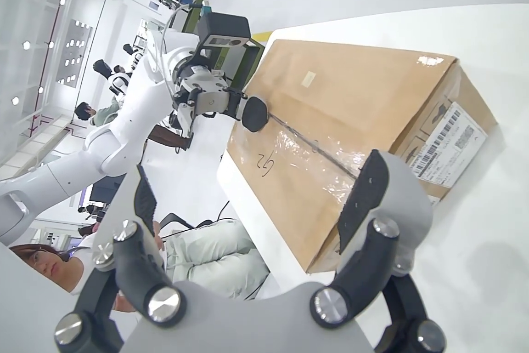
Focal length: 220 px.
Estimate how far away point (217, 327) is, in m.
0.05
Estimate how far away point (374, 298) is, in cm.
6.1
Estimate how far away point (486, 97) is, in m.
0.25
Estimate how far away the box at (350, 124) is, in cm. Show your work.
Real span: about 28.7 cm
Opposite edges: (251, 189), (455, 58)
Span in the image = sqrt((455 - 251)^2 + (189 - 58)^2) = 242 px
Distance from the camera = focal length * real span / span in the image = 220 * 28.7 / 242 = 26.1 cm
